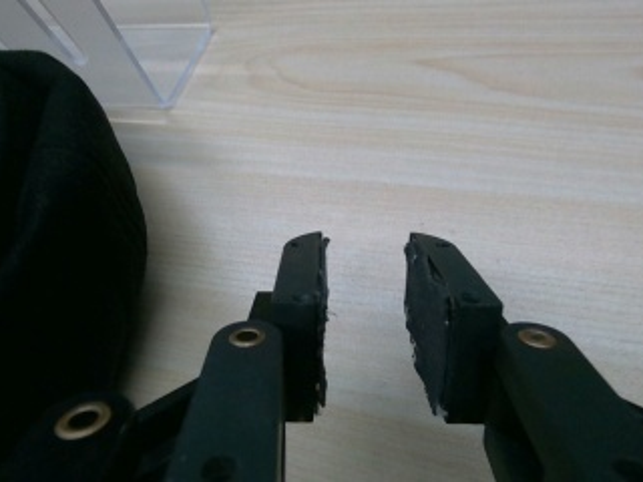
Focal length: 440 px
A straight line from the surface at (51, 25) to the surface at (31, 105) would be 72 mm long.
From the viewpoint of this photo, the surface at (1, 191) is 111 mm away.
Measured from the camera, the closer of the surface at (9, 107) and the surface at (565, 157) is the surface at (9, 107).
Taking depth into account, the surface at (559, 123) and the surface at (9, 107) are 183 mm apart.
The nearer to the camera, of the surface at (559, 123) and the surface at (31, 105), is the surface at (31, 105).
